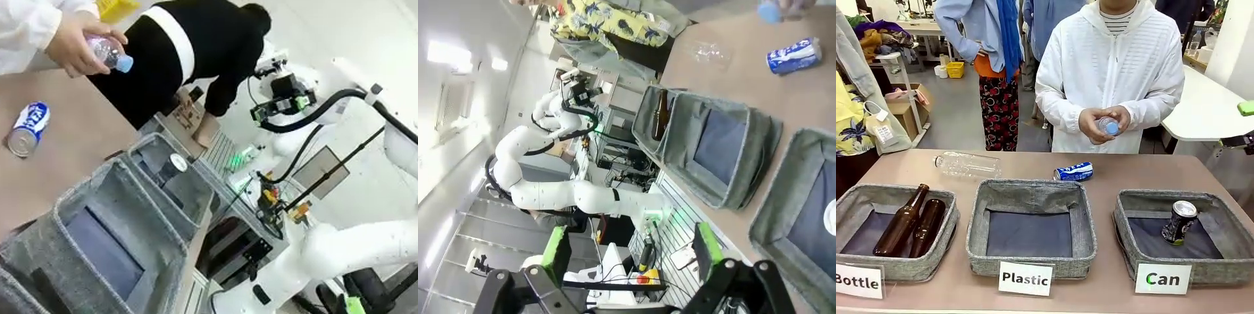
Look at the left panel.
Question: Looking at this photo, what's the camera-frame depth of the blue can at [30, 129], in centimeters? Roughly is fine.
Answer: 66 cm.

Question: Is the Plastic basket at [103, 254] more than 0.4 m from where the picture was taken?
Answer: Yep.

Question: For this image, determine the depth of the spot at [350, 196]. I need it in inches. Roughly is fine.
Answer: 135 in.

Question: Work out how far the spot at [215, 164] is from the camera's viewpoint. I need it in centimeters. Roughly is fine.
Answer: 223 cm.

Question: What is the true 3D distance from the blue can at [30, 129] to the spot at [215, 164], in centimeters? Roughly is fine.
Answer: 162 cm.

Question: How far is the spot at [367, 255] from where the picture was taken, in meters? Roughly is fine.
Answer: 0.89 m.

